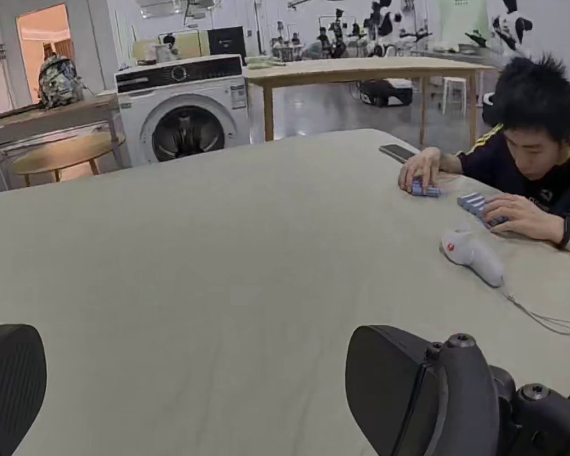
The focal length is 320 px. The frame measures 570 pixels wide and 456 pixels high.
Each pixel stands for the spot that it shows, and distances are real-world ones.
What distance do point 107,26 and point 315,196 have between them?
6.227 m

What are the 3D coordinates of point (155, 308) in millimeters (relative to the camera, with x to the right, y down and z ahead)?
(-175, 118, 414)

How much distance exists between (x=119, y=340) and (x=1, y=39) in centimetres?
704.9

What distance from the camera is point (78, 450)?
0.229 meters

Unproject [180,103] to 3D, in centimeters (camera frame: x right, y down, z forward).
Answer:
(-45.1, -55.5, 128.7)

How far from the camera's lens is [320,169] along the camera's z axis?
825mm

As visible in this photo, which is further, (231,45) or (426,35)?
(231,45)

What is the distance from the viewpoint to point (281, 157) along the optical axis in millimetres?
899

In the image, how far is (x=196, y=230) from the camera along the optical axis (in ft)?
1.930

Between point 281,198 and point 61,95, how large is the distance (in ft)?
4.436

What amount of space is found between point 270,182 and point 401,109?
3958mm

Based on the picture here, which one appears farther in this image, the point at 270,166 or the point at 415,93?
the point at 415,93

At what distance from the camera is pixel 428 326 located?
38.9 centimetres

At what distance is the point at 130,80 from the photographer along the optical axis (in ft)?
3.814

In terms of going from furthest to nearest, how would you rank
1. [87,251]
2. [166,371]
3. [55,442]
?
[87,251] → [166,371] → [55,442]

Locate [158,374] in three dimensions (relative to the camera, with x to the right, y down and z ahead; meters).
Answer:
(-0.134, 0.174, 0.327)

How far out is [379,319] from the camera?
405 mm

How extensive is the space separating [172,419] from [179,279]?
0.231 meters

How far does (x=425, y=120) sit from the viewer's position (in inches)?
100.52

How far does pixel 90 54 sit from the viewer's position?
15.042 ft

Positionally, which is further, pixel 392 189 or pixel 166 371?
pixel 392 189

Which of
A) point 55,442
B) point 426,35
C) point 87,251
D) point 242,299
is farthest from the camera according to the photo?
point 426,35

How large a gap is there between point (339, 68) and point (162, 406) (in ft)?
5.401
